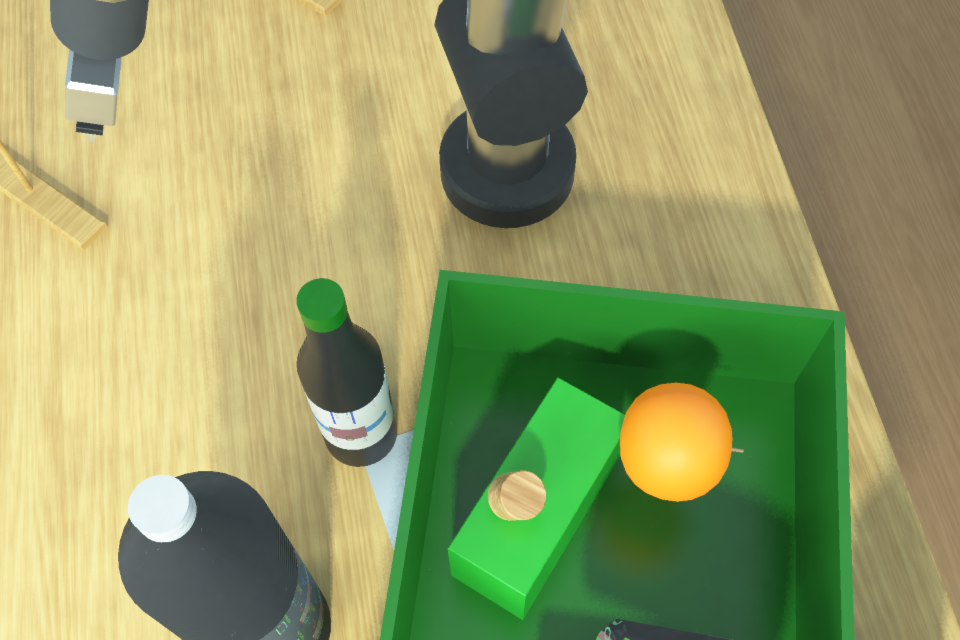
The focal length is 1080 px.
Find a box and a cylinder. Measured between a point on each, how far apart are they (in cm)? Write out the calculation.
Box: pixel (571, 481), depth ~ 77.5 cm
Cylinder: pixel (517, 495), depth ~ 73.6 cm
Gap across the image ~ 4.0 cm
Depth gap = 77.5 - 73.6 = 3.9 cm
Distance = sqrt(gap across the image**2 + depth gap**2) = sqrt(4.0**2 + 3.9**2) = 5.6 cm
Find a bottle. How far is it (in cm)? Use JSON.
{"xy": [216, 563], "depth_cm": 56.9}
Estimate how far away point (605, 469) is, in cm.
80.7
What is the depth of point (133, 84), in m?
1.05
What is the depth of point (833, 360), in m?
0.78
